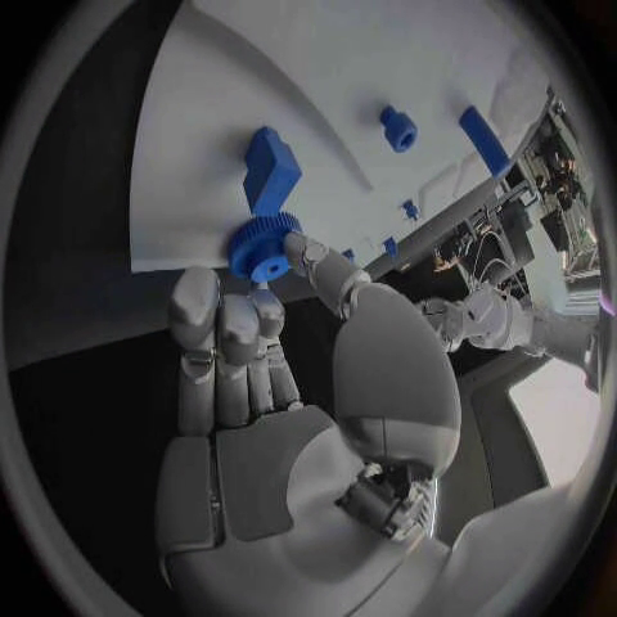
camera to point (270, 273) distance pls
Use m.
0.134

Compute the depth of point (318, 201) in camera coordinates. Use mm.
117

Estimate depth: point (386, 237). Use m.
0.259

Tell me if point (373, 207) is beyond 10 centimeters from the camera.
Yes

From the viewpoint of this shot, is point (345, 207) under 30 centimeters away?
Yes

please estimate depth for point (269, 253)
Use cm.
11.4

